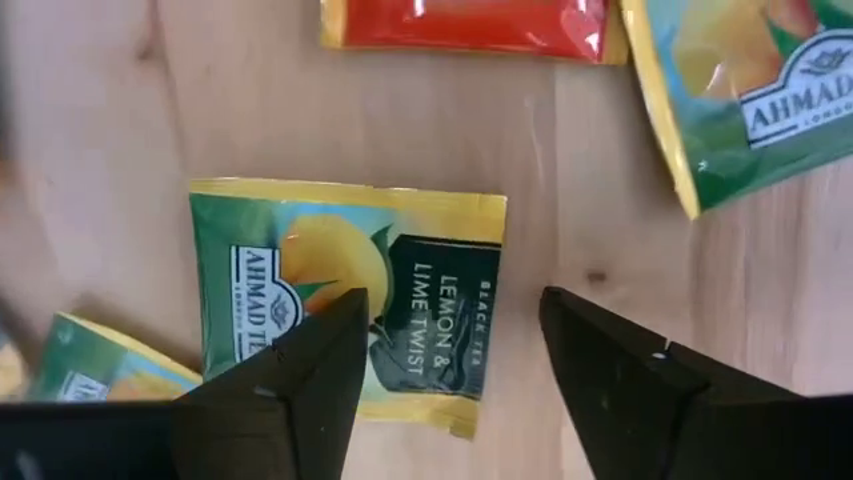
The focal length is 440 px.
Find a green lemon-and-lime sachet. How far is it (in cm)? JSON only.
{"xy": [399, 267], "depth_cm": 10.3}
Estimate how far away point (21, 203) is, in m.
0.113
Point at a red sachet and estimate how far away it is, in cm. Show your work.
Pixel: (465, 24)
Edges: (321, 32), (621, 32)
Size in pixels = 621 - 321 = 300 px
True size: about 6.3 cm
Distance from the camera = focal length * true size / size in pixels = 440 * 6.3 / 300 = 9.2 cm
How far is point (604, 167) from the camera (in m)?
0.099
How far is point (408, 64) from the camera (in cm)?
9.6
